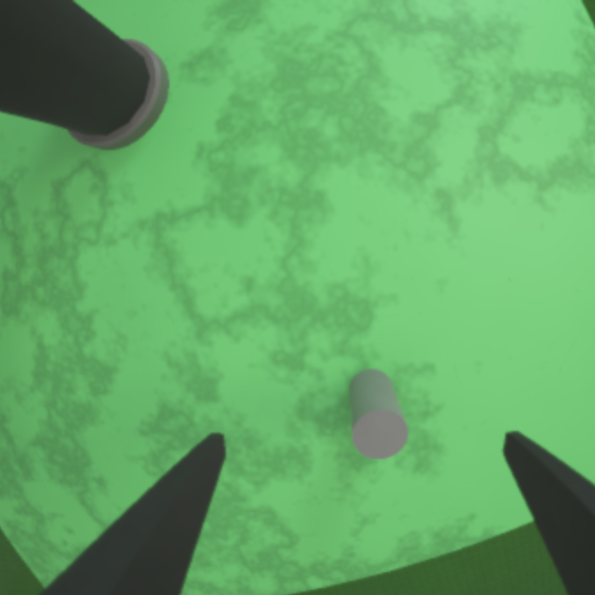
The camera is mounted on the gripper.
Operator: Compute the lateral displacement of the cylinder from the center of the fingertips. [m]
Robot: 0.013 right
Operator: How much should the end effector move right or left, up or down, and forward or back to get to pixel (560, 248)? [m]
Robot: 0.164 right, 0.061 up, 0.180 forward
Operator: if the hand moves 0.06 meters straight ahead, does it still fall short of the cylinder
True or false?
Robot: True.
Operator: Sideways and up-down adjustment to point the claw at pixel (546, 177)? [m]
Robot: 0.149 right, 0.116 up
